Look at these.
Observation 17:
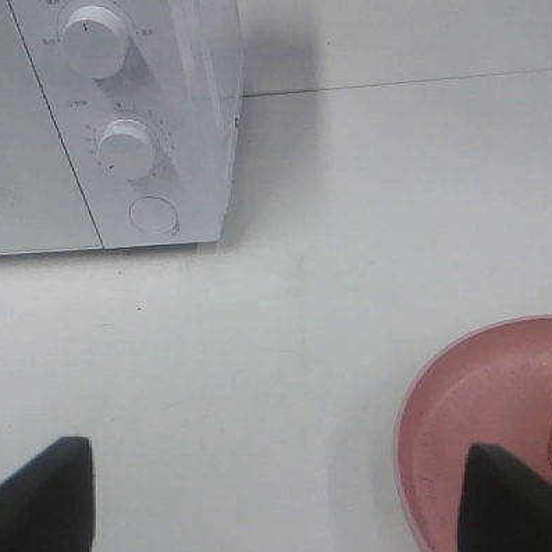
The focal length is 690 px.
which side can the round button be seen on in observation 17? left
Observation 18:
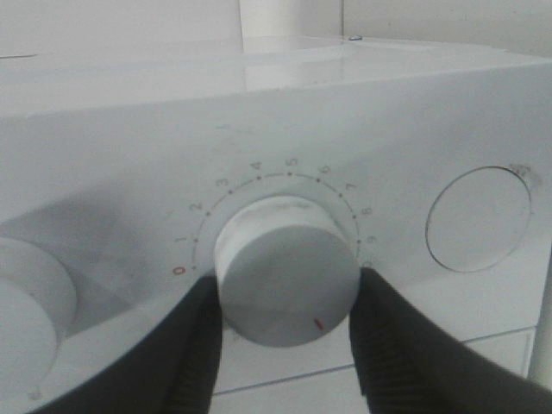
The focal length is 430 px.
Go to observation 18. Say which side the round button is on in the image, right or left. right
